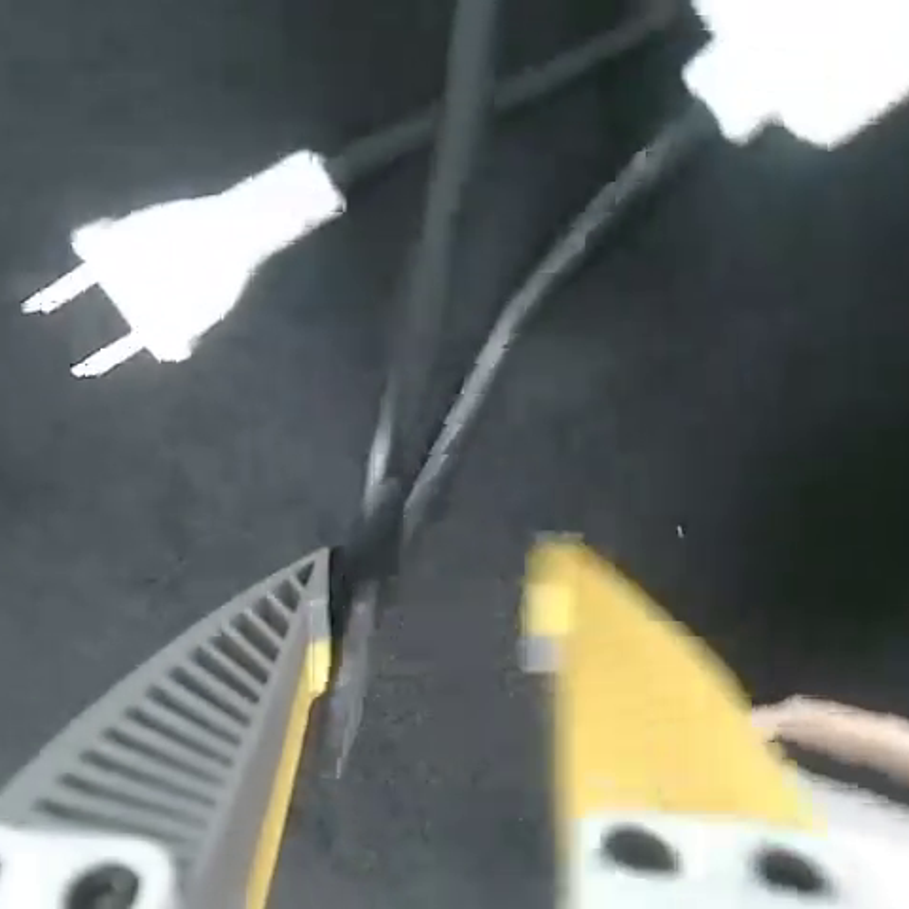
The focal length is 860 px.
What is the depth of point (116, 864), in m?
0.071
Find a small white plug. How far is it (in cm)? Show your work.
Position in the image: (173, 264)
Edge pixels: (166, 203), (209, 329)
Size in pixels = sqrt((209 - 166)**2 + (329 - 203)**2) = 133 px
True size ~ 2.2 cm
Depth = focal length * true size / size in pixels = 860 * 2.2 / 133 = 14.2 cm
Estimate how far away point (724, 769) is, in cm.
8.4
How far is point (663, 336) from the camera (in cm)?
15.1
